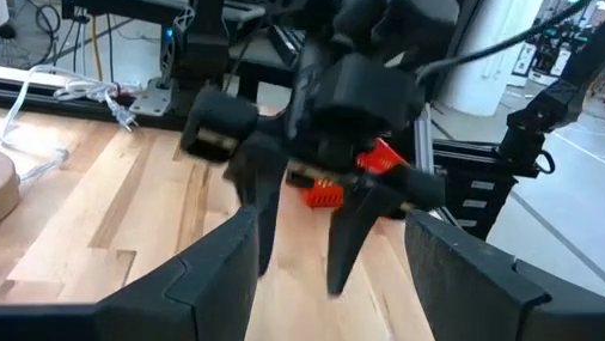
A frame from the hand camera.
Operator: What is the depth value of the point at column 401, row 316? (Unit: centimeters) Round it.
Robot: 35 cm.
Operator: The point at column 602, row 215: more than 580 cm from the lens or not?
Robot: No.
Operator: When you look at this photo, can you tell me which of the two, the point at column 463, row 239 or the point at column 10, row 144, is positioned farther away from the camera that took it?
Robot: The point at column 10, row 144.
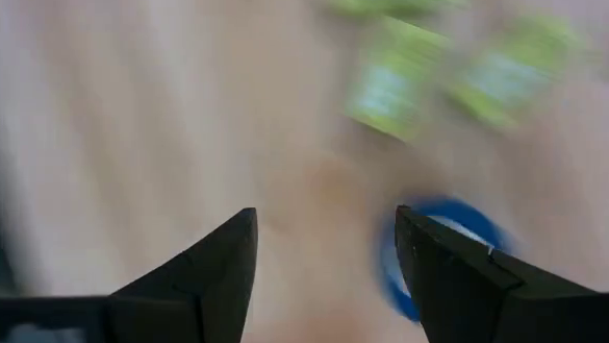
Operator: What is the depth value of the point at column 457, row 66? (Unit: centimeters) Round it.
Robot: 17 cm.
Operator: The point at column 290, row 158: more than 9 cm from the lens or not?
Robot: Yes.
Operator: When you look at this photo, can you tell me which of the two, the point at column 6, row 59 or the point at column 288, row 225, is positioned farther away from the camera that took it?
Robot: The point at column 6, row 59.
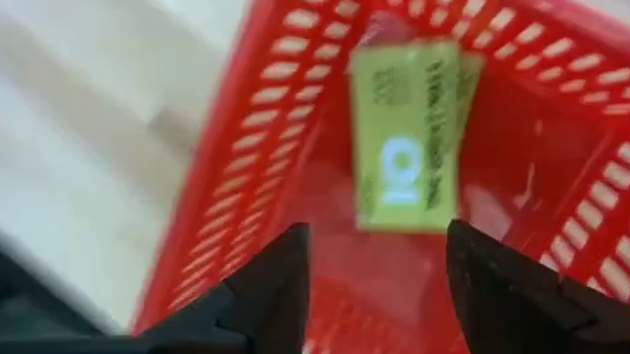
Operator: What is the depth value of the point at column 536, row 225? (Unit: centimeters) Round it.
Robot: 15 cm.
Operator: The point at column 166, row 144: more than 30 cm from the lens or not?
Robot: No.
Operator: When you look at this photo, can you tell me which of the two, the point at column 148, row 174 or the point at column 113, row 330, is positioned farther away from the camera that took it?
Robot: The point at column 113, row 330.
